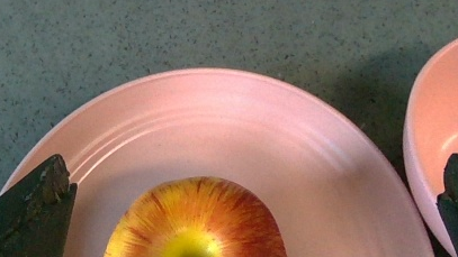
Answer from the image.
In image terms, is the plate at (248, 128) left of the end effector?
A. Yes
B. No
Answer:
B
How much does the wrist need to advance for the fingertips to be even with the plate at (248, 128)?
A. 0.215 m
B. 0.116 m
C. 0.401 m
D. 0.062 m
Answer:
B
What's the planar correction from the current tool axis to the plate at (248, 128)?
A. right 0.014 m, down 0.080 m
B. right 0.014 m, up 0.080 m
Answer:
A
